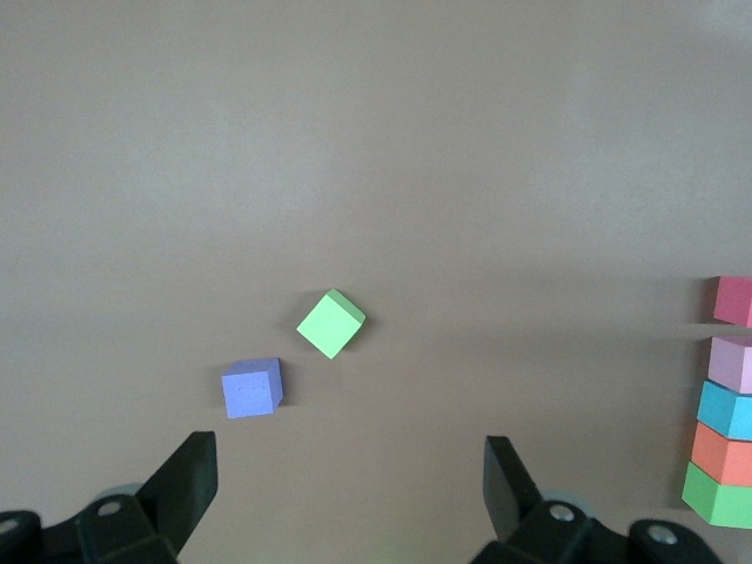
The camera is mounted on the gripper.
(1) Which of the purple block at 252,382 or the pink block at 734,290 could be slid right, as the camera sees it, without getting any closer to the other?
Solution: The pink block
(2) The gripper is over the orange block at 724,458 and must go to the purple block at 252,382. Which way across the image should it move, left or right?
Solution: Left
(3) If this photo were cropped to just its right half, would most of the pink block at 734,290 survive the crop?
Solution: Yes
